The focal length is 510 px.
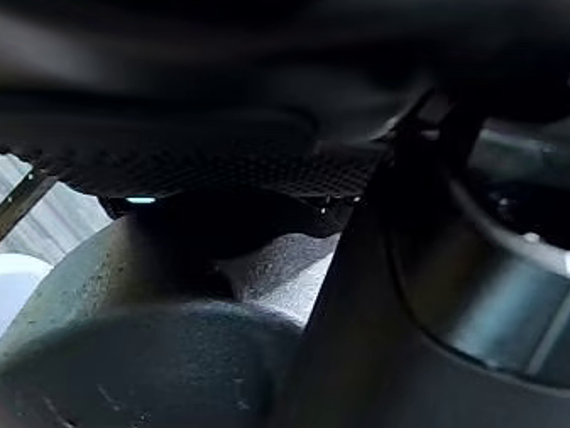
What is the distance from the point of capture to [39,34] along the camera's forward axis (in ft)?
0.21

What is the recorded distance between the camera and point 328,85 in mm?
73

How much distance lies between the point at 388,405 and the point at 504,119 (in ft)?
0.13

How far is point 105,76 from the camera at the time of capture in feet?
0.23

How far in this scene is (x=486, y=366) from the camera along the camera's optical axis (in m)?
0.06

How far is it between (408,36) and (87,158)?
2.33 inches

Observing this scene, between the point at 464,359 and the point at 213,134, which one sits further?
the point at 213,134

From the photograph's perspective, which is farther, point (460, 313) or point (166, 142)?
point (166, 142)

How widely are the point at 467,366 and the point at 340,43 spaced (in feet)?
0.14

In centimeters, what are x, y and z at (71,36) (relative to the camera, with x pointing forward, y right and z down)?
(6.5, -2.6, -2.1)

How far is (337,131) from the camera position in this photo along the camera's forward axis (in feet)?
0.28

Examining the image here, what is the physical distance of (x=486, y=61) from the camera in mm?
69

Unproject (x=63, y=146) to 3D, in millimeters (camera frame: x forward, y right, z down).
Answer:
(87, -38, -11)

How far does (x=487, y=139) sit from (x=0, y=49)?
63 mm

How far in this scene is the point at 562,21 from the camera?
0.07m

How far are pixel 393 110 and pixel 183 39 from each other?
3.1 centimetres

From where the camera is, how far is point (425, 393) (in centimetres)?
6.5

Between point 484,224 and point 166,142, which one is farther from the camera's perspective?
point 166,142

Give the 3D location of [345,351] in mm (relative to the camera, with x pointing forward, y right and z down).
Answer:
(73, 9, 20)

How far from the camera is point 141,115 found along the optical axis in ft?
0.25
